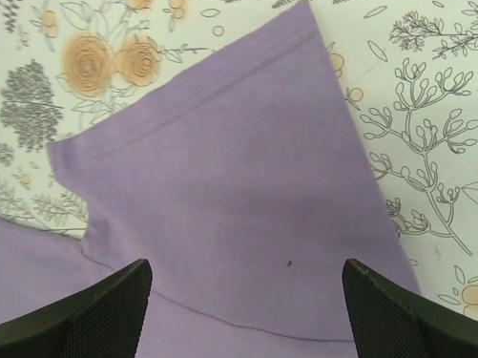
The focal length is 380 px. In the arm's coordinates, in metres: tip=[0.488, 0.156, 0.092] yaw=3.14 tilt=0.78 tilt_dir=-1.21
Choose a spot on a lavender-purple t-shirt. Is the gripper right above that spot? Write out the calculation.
Lavender-purple t-shirt: at (231, 179)
Where the gripper would land: (291, 233)
Gap right in the image ≈ -0.037 m
Gap up in the image ≈ 0.031 m
Image right, in the arm's axes = (cos(yaw), sin(yaw)) = (cos(3.14), sin(3.14)) = (-1.000, 0.002)
Image up, in the arm's axes = (-sin(yaw), cos(yaw)) = (-0.002, -1.000)
Move = gap right * image right + gap up * image up = -0.037 * (-1.000, 0.002) + 0.031 * (-0.002, -1.000) = (0.037, -0.031) m
Goal = tip + move = (0.488, 0.156) + (0.037, -0.031) = (0.525, 0.125) m
Distance to move = sqrt(0.037^2 + (-0.031)^2) = 0.048 m
Lined up (within 0.02 m)? 0.048 >= 0.02, so no
